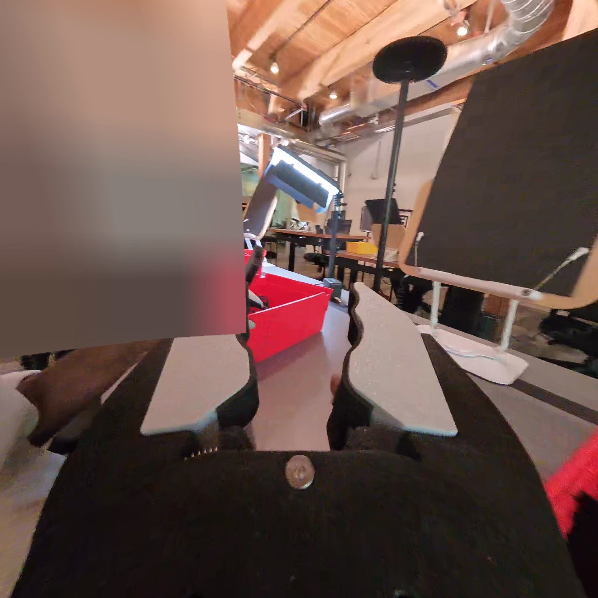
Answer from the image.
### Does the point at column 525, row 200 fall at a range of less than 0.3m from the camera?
Nope.

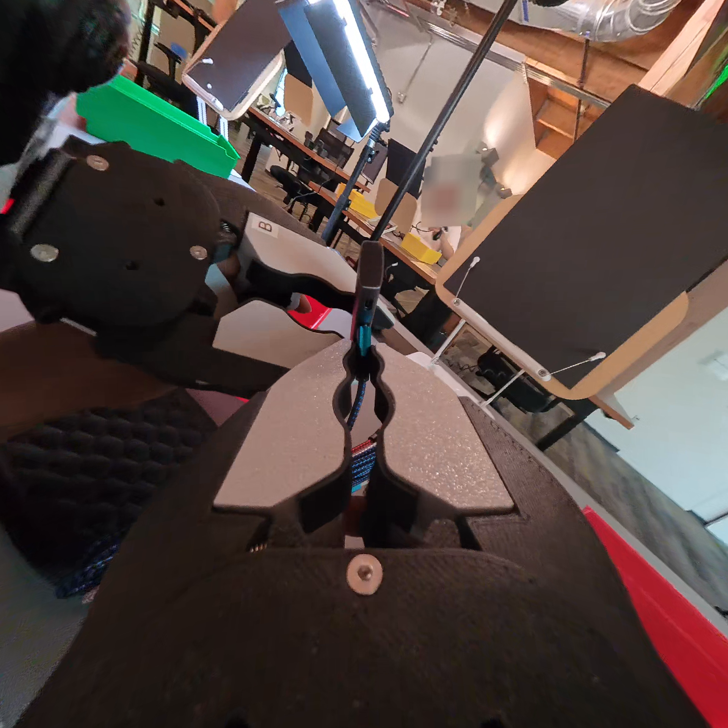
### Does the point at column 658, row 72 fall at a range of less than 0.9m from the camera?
Nope.

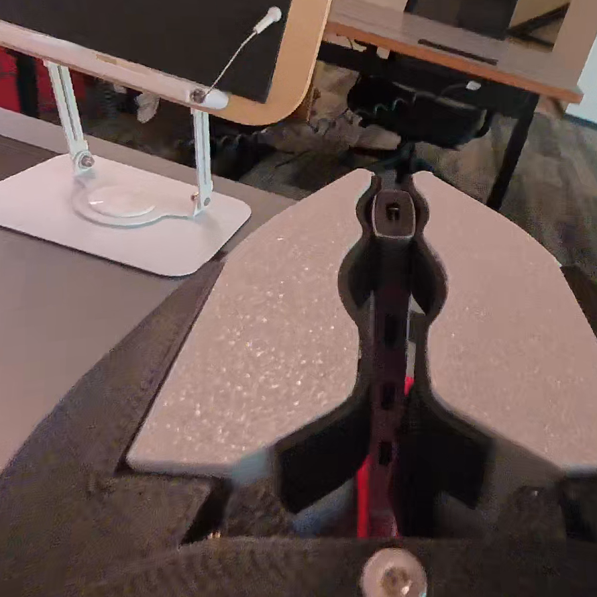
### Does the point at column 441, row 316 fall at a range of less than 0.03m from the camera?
Nope.

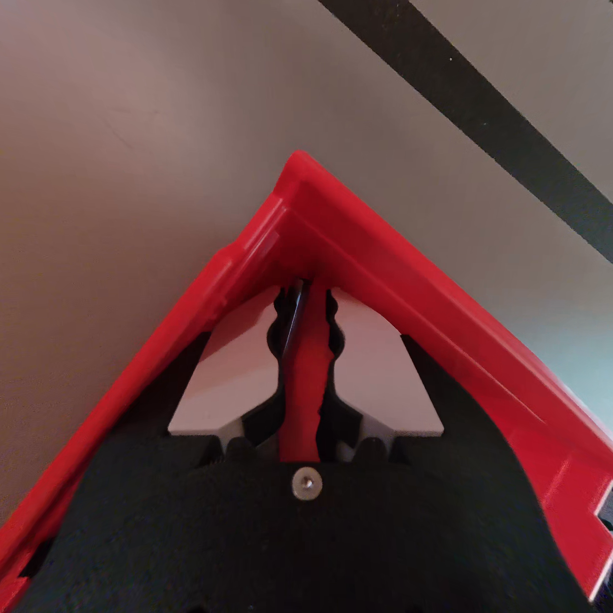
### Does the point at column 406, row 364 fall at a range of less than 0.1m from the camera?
Yep.

